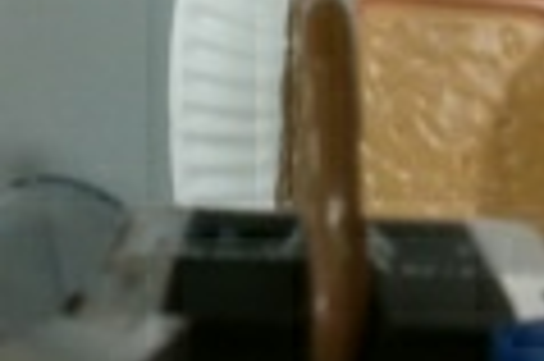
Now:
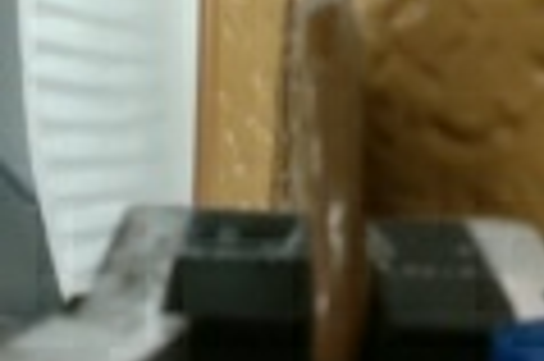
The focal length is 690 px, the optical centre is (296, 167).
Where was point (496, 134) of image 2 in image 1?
out of view
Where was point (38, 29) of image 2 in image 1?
[186, 93]
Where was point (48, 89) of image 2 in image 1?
[192, 140]
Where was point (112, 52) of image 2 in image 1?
[248, 109]
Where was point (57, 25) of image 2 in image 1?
[202, 89]
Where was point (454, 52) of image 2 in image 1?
out of view
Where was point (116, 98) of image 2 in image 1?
[251, 146]
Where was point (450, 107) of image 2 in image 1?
out of view
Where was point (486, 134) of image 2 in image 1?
out of view
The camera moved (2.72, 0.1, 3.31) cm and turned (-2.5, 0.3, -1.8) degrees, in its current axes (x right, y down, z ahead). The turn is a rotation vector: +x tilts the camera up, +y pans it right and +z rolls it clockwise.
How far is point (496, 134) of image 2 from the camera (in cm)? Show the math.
Match in image 1: out of view, so can't triangulate
Depth by eye ≈ 9.3 cm
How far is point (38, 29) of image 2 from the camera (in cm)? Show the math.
Match in image 1: (186, 93)
Lens distortion: small
With the camera's turn undone = (186, 93) rotated by (2.5, -0.3, 1.8) degrees = (185, 59)
Shift in x = 185 - 38 = 147 px
Pixels from centre = 185 - 296 = -111 px
Depth = (focal length * move right - pixels from centre * move ahead) / shift = (690 * 2.72 - (-111) * 3.31) / 147 = (1876.8 - (-367.41)) / 147 = 2244.21 / 147 = 15.3 cm
